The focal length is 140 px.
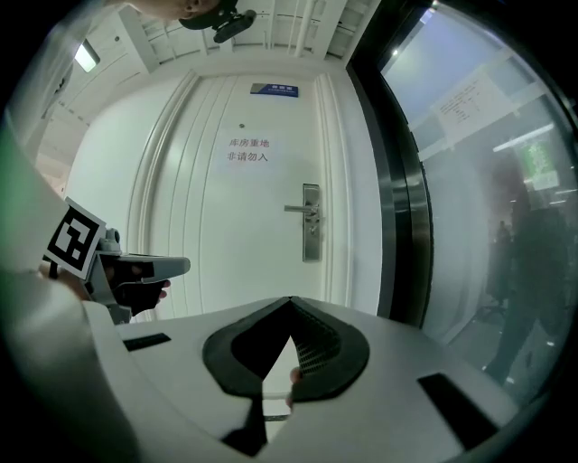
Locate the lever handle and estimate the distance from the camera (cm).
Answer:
(296, 209), 49.4 cm

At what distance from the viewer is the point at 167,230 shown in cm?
47.8

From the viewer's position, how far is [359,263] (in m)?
0.545

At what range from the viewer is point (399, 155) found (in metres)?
0.547

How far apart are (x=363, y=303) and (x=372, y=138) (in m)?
0.858

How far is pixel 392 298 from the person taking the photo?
0.488 metres

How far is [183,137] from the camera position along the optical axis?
50.8cm

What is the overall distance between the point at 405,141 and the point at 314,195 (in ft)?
1.906

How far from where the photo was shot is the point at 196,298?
473mm

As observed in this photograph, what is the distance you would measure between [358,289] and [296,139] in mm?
748

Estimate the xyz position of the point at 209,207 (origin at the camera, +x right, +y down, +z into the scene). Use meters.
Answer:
(-0.332, -0.093, 0.513)

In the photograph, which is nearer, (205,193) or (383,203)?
(205,193)

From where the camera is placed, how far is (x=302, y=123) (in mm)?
594

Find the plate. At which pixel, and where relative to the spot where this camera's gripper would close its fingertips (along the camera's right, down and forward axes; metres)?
(311,234), offset (0.094, -0.033, 0.447)

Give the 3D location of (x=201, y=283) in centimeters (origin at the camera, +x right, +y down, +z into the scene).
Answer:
(-36.5, 22.2, 48.4)

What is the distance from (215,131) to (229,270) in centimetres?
66.0

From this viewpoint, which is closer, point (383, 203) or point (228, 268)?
point (228, 268)

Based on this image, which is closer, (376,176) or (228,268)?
(228,268)

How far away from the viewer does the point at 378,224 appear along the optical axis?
22.71 inches
